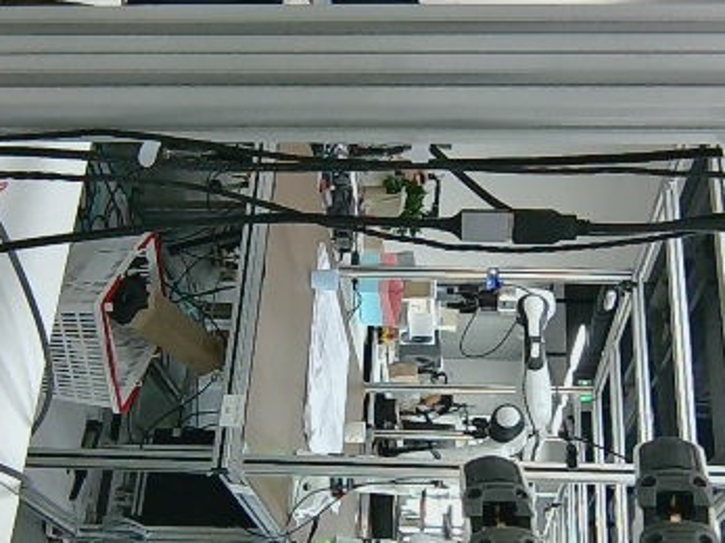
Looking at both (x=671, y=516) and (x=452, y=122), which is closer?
(x=671, y=516)

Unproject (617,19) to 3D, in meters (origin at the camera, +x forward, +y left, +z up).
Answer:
(0.457, -0.118, 0.116)

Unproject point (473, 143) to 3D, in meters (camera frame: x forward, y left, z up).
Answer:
(0.474, -0.054, 0.061)

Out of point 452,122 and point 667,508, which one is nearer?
point 667,508

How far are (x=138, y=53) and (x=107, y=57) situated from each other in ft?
0.05

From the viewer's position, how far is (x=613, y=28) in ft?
1.50

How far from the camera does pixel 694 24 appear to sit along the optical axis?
1.486ft

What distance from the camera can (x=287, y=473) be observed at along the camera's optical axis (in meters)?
2.23

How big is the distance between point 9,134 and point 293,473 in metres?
1.81

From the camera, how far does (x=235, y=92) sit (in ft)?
1.54

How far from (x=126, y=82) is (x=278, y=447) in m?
2.22

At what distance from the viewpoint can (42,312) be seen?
1209 millimetres

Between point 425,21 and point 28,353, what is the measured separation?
84.1 centimetres

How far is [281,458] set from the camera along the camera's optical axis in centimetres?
223.3

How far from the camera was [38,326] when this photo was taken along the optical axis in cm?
110.3

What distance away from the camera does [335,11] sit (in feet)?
1.58

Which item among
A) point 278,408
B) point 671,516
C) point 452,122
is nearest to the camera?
point 671,516

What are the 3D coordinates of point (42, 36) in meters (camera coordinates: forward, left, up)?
(0.487, 0.153, 0.112)

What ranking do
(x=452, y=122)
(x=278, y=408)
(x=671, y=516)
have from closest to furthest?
(x=671, y=516) → (x=452, y=122) → (x=278, y=408)

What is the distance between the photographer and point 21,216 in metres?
1.15

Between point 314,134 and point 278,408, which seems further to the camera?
point 278,408

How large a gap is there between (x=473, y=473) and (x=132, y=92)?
11.77 inches

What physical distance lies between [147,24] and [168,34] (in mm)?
13
